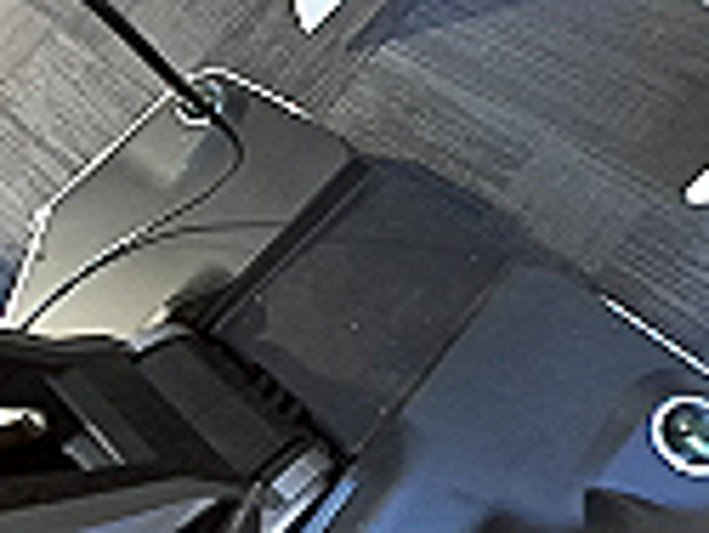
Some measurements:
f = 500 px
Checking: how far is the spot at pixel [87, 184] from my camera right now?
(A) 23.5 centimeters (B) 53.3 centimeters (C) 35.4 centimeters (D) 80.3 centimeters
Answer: B
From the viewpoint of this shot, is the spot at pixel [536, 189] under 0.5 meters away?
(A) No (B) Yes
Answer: A
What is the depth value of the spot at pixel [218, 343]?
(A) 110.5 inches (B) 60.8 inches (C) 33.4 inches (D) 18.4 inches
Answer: D
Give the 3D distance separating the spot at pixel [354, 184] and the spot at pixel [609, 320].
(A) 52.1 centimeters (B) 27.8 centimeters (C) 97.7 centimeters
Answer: B
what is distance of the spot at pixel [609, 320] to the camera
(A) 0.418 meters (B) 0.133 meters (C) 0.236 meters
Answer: A
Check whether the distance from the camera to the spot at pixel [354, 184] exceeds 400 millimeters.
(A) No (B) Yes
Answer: B
